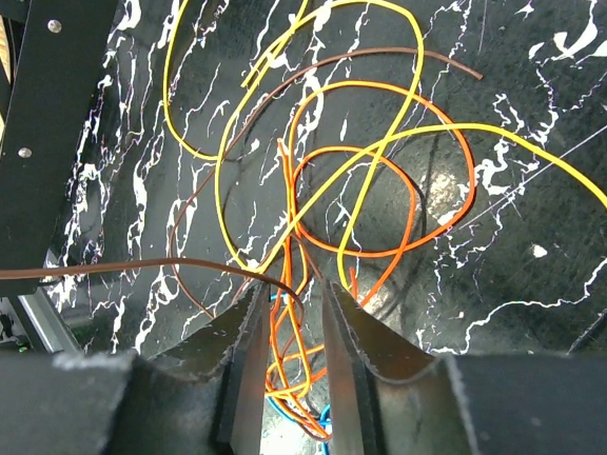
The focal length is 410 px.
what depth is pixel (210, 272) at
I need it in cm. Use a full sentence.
From where the picture was taken, pixel (210, 272) is about 26.6 centimeters away.
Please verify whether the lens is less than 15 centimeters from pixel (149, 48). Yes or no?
no
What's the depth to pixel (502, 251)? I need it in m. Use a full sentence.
Measured from the camera, pixel (502, 251) is 0.163 meters away.
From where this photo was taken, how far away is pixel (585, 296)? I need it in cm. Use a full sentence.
The range from the camera to pixel (585, 296) is 14.6 centimeters.
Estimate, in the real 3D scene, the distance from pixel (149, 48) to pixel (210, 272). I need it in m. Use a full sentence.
The distance of pixel (149, 48) from pixel (210, 272) is about 0.172 meters.
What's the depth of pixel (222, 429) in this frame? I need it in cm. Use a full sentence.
In this image, the depth of pixel (222, 429) is roughly 6.1 centimeters.
